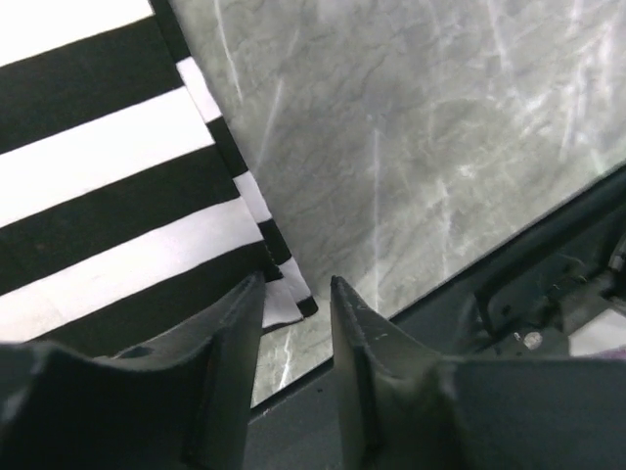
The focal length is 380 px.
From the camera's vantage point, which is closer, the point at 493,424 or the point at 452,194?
the point at 493,424

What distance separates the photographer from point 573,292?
0.680 ft

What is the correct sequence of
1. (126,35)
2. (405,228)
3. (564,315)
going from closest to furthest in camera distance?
1. (126,35)
2. (405,228)
3. (564,315)

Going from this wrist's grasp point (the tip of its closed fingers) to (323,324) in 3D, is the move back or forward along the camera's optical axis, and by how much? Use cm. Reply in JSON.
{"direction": "forward", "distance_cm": 2.3}

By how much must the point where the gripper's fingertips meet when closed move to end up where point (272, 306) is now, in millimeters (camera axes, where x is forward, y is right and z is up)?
(9, -10, -11)

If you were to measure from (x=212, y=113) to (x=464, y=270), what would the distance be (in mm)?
139

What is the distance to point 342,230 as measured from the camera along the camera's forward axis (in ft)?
0.513

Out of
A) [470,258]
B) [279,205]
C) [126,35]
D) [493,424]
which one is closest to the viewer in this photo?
[493,424]

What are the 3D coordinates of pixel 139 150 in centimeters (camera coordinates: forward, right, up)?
(12.0, -5.4, 2.7)

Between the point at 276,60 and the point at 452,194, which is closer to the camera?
the point at 276,60

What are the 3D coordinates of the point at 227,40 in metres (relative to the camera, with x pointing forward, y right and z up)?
(0.116, -0.026, 0.060)

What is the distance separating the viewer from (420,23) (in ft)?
0.438

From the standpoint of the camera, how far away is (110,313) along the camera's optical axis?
13.7 centimetres

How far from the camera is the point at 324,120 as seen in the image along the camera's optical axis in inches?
5.36

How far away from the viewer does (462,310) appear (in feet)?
0.648

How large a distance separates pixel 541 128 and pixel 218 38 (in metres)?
0.142

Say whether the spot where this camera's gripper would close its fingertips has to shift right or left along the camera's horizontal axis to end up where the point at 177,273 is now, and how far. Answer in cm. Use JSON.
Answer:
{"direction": "left", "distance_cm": 4.3}

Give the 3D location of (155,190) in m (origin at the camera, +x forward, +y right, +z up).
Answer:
(0.126, -0.052, 0.016)

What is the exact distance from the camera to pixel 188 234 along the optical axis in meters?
0.135

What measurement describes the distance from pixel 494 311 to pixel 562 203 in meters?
0.065

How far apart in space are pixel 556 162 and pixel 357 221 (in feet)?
0.343

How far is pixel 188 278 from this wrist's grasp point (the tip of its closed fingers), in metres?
0.040

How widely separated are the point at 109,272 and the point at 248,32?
9.2 cm

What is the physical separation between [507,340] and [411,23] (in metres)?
0.165

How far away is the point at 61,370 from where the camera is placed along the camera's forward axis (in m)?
0.037

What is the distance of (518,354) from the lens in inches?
8.38

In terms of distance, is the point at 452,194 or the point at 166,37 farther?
the point at 452,194
